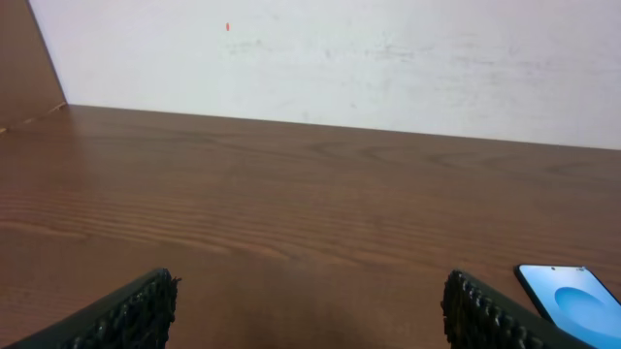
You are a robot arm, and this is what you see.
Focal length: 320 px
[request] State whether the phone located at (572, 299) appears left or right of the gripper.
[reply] Right.
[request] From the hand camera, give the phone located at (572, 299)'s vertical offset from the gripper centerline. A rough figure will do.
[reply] 6 inches down.
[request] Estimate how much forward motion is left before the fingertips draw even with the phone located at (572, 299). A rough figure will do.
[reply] 5 inches.
